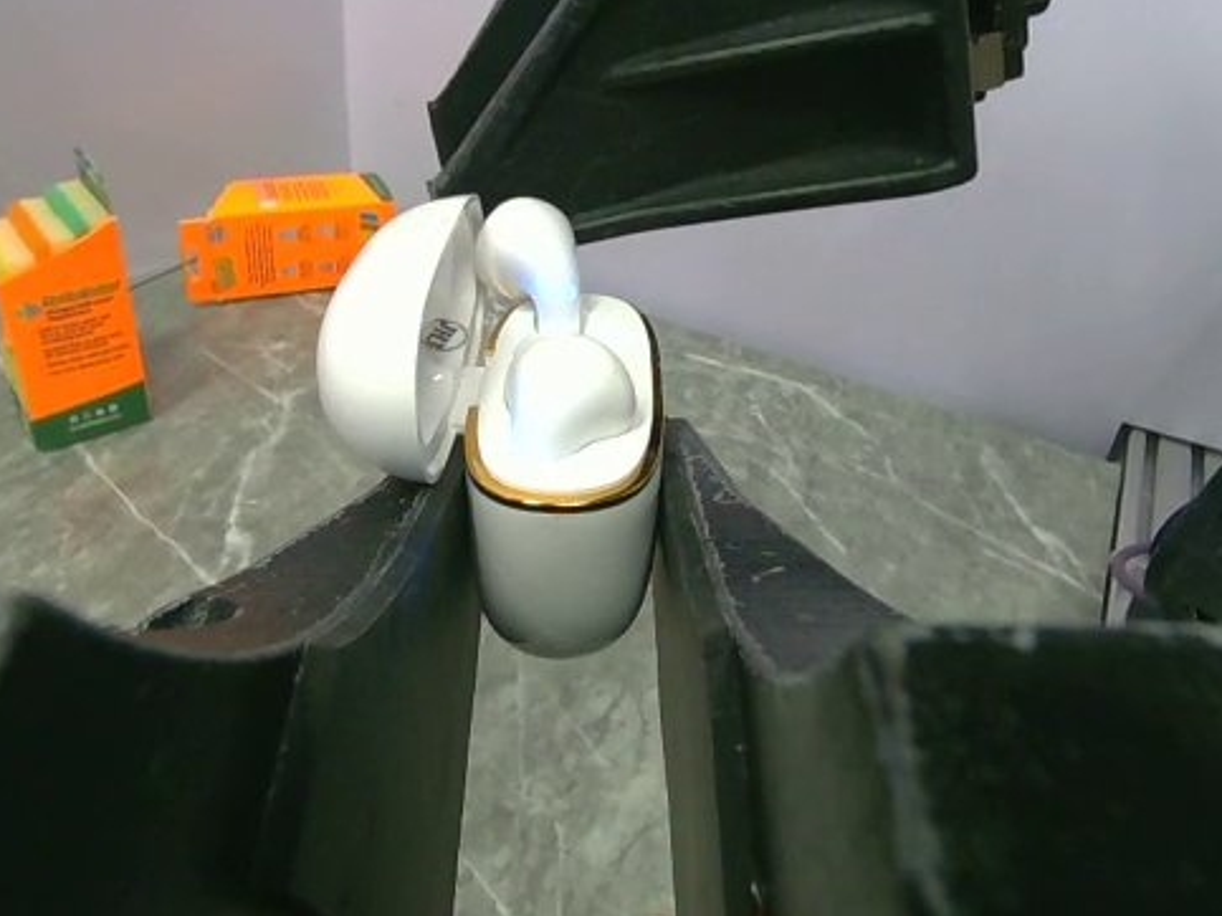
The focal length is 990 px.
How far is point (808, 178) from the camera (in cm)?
15.0
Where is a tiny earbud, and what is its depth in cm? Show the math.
Pixel: (573, 396)
Endpoints: (506, 406), (630, 383)
Size in pixels = √((630 - 506)² + (406 - 383)²) = 126 px
Real size ≈ 1.4 cm
Depth = focal length · real size / size in pixels = 990 · 1.4 / 126 = 11.0 cm
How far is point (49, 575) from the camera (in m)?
0.507
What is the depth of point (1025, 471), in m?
0.659
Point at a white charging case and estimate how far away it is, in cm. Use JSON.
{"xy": [408, 352], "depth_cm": 10.5}
